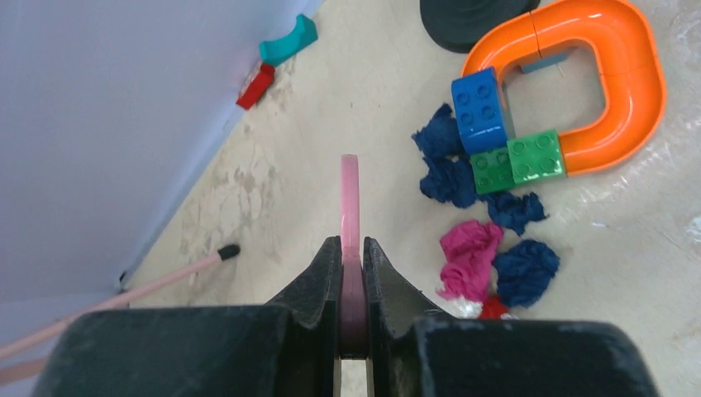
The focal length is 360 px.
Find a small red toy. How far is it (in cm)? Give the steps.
Position in the image: (261, 78)
Endpoints: (240, 105), (271, 66)
Size in pixels = sqrt((271 - 240)^2 + (105 - 66)^2) = 50 px
Actual size ≈ 6.8 cm
Depth = focal length * actual size / size in pixels = 360 * 6.8 / 50 = 49.0 cm
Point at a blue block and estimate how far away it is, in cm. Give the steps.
Position in the image: (480, 112)
Endpoints: (471, 74), (490, 149)
Size in pixels = sqrt((490 - 471)^2 + (149 - 74)^2) = 77 px
Actual size ≈ 5.8 cm
Depth = focal length * actual size / size in pixels = 360 * 5.8 / 77 = 27.1 cm
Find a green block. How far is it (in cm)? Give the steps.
Position in the image: (490, 163)
Endpoints: (488, 151), (496, 191)
Size in pixels = sqrt((496 - 488)^2 + (191 - 151)^2) = 41 px
Actual size ≈ 3.1 cm
Depth = focal length * actual size / size in pixels = 360 * 3.1 / 41 = 27.2 cm
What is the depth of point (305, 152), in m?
0.439
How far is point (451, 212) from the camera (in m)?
0.334
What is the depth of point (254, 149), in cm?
49.2
